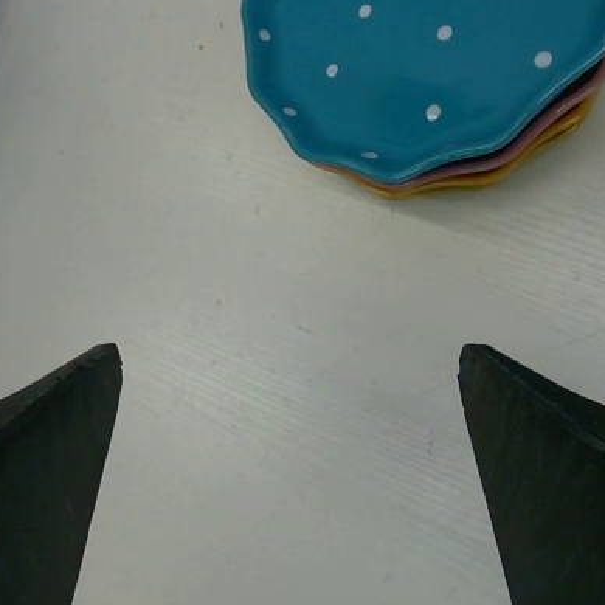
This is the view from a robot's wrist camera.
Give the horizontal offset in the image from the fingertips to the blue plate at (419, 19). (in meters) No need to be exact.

0.06 m right to line up with the blue plate at (419, 19).

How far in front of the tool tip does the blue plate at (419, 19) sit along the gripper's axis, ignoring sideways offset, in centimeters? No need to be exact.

The blue plate at (419, 19): 19 cm.

